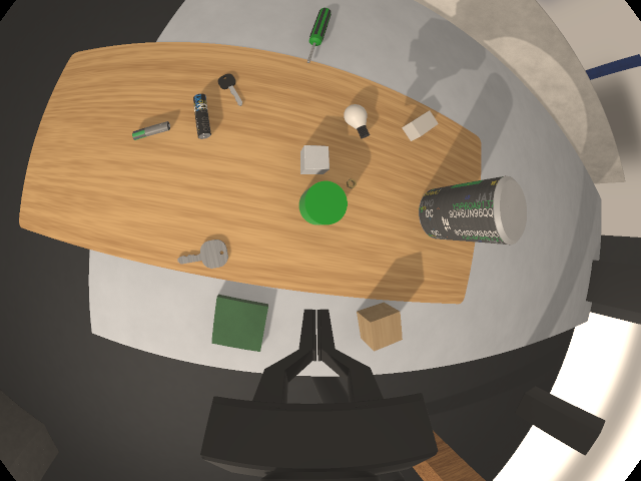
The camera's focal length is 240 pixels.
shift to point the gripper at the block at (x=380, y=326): 7 cm to the right, then 9 cm down
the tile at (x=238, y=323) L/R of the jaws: left
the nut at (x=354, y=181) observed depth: 26 cm
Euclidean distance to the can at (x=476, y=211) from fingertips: 17 cm
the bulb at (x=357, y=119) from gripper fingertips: 20 cm
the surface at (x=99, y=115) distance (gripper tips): 33 cm
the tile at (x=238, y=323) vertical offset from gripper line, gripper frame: 8 cm down
